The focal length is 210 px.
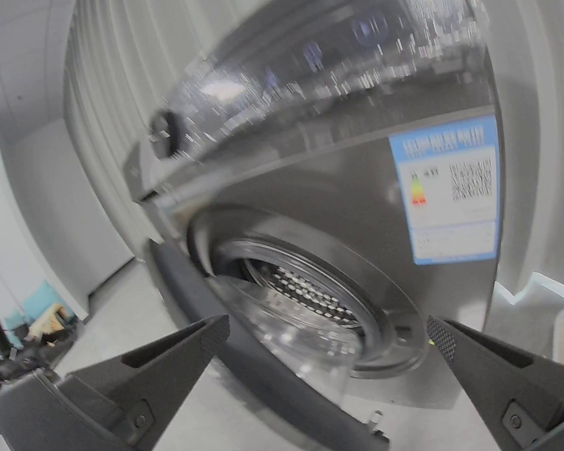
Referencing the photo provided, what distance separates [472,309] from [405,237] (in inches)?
4.56

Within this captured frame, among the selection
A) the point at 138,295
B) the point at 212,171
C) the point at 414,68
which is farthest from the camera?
the point at 138,295

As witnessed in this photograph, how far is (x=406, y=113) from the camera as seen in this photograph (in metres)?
0.101

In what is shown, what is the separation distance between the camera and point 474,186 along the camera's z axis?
0.100 metres

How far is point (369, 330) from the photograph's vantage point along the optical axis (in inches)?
10.32

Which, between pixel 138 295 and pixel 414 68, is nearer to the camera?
pixel 414 68

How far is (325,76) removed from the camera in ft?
0.353

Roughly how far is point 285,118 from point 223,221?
17.8 centimetres

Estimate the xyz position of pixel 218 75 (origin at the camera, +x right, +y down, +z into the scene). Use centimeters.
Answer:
(-6.0, -12.7, 15.8)

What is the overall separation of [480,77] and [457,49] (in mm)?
22

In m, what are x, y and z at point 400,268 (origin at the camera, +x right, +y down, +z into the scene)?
(0.105, 0.041, 0.170)

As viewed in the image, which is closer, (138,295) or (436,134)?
(436,134)

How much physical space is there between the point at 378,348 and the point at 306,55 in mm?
370

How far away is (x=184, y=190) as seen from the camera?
0.282m

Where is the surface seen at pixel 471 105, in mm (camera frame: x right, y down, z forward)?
(102, -67, 77)

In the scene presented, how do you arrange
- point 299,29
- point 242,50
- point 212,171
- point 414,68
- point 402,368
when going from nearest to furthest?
point 414,68 < point 299,29 < point 242,50 < point 212,171 < point 402,368

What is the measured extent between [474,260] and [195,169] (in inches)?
11.44

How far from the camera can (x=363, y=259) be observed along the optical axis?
0.620 ft

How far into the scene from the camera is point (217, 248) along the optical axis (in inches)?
13.93

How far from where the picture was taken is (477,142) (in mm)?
86

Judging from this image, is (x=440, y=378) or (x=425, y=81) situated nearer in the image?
(x=425, y=81)

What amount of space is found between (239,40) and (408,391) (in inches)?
24.29

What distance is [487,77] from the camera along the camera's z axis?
0.064 metres
